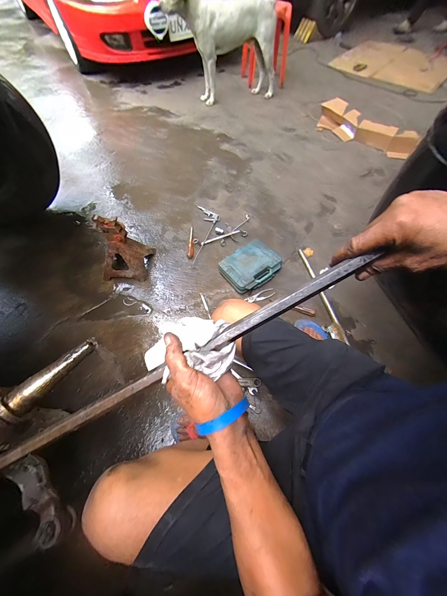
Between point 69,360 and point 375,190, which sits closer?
point 69,360

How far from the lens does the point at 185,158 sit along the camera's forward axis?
139.5 centimetres

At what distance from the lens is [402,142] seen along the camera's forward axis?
134.6cm

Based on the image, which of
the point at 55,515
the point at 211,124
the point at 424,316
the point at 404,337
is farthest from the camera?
the point at 211,124

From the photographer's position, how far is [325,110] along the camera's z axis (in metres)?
1.500

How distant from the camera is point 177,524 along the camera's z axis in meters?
0.304

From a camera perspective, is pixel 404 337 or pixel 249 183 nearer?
pixel 404 337

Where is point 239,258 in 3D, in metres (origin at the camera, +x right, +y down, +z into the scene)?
(0.067, -0.172, 0.990)

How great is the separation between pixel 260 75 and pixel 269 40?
18.3cm

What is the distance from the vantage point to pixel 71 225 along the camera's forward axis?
115.4cm

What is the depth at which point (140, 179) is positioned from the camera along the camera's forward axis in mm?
1313

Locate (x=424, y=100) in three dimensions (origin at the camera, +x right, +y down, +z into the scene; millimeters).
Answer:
(1500, -1479, 1715)

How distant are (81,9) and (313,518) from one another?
269.5cm

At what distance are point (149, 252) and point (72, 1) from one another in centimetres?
186.6

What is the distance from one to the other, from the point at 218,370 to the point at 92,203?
1.324 m

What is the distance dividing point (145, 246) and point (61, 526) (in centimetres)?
88.6

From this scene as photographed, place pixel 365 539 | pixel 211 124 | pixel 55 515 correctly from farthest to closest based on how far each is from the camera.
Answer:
pixel 211 124 > pixel 55 515 > pixel 365 539

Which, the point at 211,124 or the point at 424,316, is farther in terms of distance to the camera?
the point at 211,124

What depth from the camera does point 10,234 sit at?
1.134 meters

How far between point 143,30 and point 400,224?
233.9cm

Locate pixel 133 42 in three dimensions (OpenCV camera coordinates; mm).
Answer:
(-648, -1828, 1642)

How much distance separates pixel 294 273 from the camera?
1003mm

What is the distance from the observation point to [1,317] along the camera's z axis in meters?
0.917
